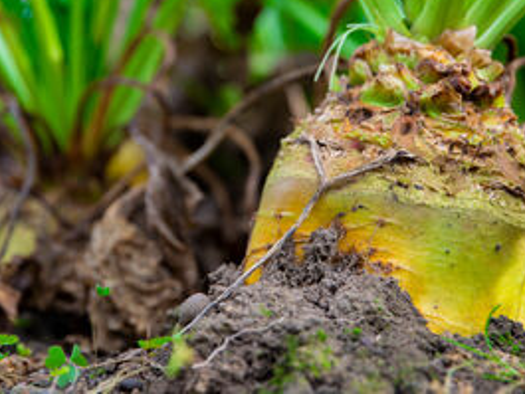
Query: Camera distance of the yellow beet root @ (x=426, y=197)?
(a) 199 mm
(b) 361 mm
(c) 110 mm
(d) 654 mm
Result: (b) 361 mm
Query: What is the distance between the camera and the thin white root @ (x=302, y=216)?
(a) 692 mm
(b) 365 mm
(c) 2490 mm
(d) 1313 mm
Result: (b) 365 mm
Query: What is the direct line distance between the thin white root @ (x=302, y=216) and the yellow beet root @ (x=426, y=197)?
(a) 48 mm
(b) 68 mm
(c) 97 mm
(d) 34 mm
Result: (a) 48 mm
Query: Measure how far pixel (x=157, y=10) and pixel (x=514, y=198) are from each other.
(a) 2194 mm
(b) 558 mm
(c) 1107 mm
(d) 282 mm
Result: (d) 282 mm
Query: Estimate the camera's range to pixel (x=514, y=198).
(a) 576 mm
(b) 367 mm
(c) 1417 mm
(d) 903 mm
Result: (b) 367 mm
Query: In terms of distance to the camera, which is greater: pixel (x=302, y=208) or pixel (x=157, y=10)?
(a) pixel (x=302, y=208)
(b) pixel (x=157, y=10)
Result: (b) pixel (x=157, y=10)
Query: How far is pixel (x=464, y=16) from me, looking through this camera?
(a) 400 mm
(b) 760 mm
(c) 210 mm
Result: (a) 400 mm
Query: For the log: distance between pixel (x=302, y=208) and pixel (x=464, y=16)?
(a) 30 mm
(b) 110 mm
(c) 213 mm
(d) 57 mm
Result: (b) 110 mm
